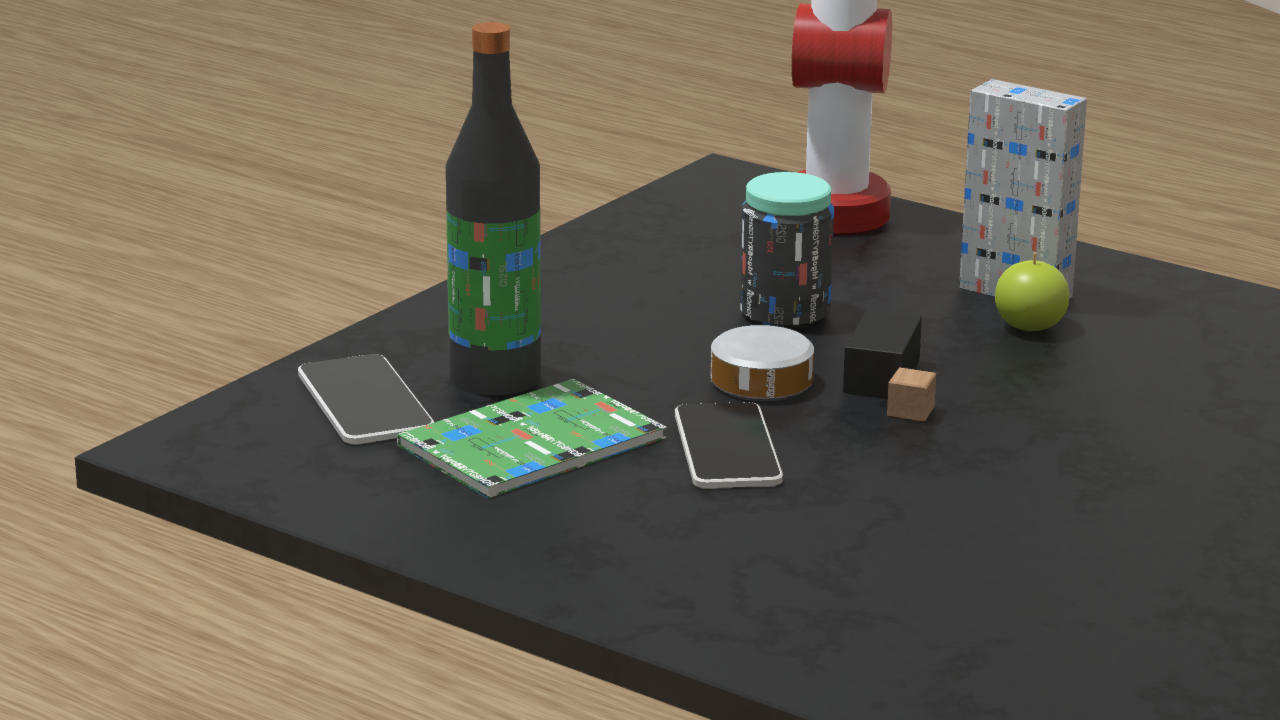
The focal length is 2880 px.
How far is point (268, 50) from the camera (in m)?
5.380
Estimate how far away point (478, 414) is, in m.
2.300
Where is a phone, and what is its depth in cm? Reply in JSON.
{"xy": [727, 445], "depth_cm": 225.5}
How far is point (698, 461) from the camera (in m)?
2.228
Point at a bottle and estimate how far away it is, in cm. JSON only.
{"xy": [493, 234], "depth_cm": 230.3}
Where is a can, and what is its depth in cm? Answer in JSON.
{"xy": [762, 363], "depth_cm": 233.8}
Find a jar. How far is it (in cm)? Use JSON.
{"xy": [786, 250], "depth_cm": 245.8}
